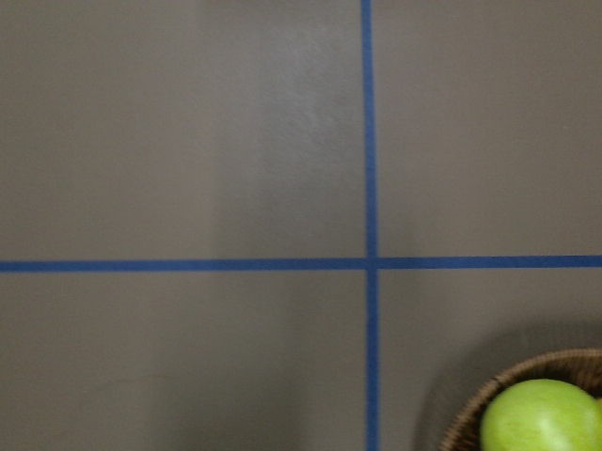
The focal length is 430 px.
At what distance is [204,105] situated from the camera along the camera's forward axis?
406mm

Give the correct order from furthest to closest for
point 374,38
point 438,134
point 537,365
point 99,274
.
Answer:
point 374,38 > point 438,134 > point 99,274 > point 537,365

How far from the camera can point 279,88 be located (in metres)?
0.410

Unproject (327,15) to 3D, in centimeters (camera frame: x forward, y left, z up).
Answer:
(43.1, -2.6, 20.7)

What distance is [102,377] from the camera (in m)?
0.344

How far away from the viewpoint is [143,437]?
0.332 m

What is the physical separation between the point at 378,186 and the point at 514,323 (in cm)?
15.8

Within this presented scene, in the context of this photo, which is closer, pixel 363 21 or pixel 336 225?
pixel 336 225

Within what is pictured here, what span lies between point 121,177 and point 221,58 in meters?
0.148

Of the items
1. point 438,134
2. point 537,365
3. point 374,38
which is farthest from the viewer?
point 374,38

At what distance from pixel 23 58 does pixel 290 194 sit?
300mm

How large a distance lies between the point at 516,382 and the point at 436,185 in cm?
16.8

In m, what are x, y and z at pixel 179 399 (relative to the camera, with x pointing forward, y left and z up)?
(0.339, 0.095, -0.138)

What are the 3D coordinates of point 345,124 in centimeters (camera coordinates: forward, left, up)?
(39.8, -4.1, 9.2)

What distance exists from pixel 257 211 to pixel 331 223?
0.214 ft

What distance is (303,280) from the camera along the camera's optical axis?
0.362 m

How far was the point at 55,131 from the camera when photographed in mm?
403

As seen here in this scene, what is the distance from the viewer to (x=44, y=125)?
40.4 cm

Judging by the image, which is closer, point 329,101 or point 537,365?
point 537,365

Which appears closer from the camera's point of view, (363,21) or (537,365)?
(537,365)

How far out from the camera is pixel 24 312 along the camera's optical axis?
1.177ft

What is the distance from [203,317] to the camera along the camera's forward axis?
35.5cm

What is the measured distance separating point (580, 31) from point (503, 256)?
24.6 cm
